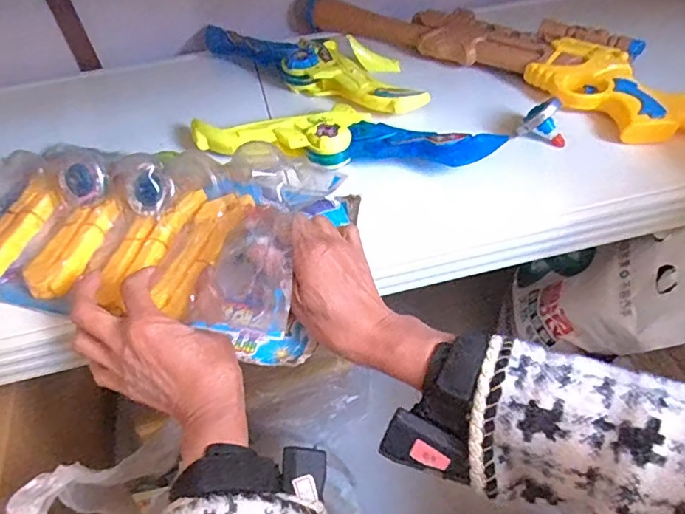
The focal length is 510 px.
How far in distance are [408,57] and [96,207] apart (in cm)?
39.0

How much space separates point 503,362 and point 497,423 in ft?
0.120

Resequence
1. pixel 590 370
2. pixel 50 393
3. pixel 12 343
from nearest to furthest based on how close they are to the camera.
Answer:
pixel 590 370, pixel 12 343, pixel 50 393

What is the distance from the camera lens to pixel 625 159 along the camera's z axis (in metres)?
0.509

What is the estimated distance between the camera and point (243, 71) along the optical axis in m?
0.632

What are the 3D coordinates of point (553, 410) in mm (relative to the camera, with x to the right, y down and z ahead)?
(121, 88, 293)

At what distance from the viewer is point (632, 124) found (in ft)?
1.647

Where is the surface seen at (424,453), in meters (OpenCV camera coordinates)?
(0.053, 0.125, 0.328)

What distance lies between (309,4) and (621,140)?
413 mm

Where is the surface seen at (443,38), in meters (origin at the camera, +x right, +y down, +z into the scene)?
(0.119, -0.256, 0.600)

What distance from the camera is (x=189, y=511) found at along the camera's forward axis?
0.278 m

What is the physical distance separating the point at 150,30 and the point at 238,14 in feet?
0.375

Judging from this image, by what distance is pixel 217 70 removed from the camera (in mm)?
635

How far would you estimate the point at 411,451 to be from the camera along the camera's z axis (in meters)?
0.329

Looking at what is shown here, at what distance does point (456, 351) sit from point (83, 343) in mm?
260

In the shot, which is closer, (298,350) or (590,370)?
(590,370)

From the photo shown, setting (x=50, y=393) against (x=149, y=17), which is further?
(x=149, y=17)

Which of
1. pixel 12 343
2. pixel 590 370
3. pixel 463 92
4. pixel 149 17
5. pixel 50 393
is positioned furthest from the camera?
pixel 149 17

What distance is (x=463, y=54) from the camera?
591 millimetres

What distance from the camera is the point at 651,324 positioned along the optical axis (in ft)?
1.589

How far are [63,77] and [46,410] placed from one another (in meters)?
0.416

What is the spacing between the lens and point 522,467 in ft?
1.029

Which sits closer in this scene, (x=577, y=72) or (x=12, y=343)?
(x=12, y=343)
